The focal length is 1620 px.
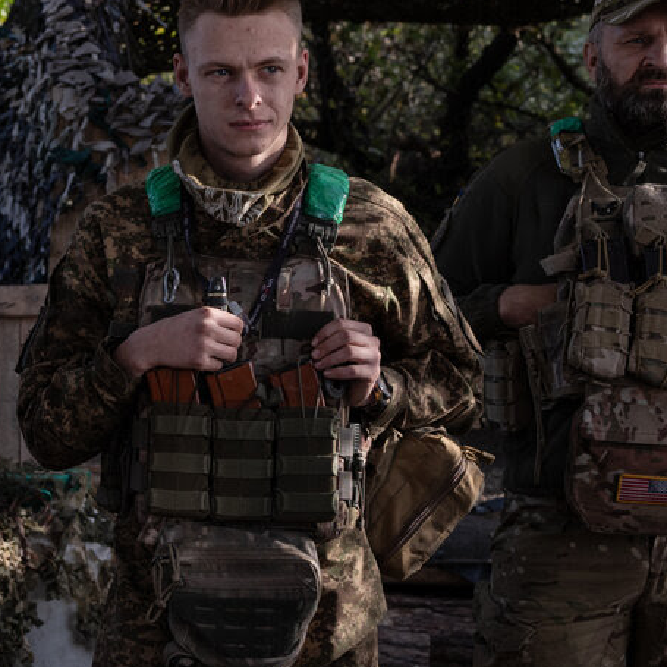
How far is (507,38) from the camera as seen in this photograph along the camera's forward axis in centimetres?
1455

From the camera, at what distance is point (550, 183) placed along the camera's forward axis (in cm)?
437

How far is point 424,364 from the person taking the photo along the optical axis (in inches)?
142

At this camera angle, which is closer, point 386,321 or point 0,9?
point 386,321

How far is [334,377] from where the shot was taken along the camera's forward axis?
327 centimetres

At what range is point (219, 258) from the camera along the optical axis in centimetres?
340

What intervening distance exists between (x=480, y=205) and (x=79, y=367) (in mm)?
1461

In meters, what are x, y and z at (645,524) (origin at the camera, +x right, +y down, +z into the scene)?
(0.77, 0.47, 4.05)

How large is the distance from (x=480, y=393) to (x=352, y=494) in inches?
17.2

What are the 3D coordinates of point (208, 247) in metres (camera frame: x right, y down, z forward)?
(-0.26, -0.18, 3.42)

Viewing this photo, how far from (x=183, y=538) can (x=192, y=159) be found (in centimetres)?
82

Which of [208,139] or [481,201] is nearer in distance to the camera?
[208,139]

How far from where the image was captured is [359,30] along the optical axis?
16015mm

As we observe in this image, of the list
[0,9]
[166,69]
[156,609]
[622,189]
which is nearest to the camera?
[156,609]

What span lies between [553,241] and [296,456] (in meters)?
1.32

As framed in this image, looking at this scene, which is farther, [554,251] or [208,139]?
[554,251]

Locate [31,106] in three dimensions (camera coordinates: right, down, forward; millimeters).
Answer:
(-1742, -1312, 9268)

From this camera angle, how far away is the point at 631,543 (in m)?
4.11

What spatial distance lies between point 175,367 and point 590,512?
51.7 inches

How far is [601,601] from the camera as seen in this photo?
4108 mm

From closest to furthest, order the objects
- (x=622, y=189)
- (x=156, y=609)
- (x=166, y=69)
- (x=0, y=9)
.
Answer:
(x=156, y=609) < (x=622, y=189) < (x=166, y=69) < (x=0, y=9)

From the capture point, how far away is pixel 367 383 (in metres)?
3.32

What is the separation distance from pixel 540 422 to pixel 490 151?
1138 centimetres
